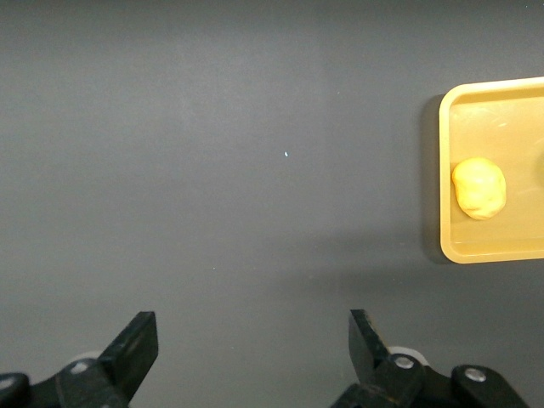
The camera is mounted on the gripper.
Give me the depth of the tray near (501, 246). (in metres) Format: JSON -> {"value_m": 0.499}
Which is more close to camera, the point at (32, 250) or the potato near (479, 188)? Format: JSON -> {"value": "potato near (479, 188)"}
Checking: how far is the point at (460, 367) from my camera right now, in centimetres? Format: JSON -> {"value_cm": 10.0}
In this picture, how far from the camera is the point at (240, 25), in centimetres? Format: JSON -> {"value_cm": 48.7}
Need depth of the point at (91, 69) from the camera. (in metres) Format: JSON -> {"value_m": 0.504}
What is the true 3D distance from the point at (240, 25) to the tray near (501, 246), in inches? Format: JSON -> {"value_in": 20.4}
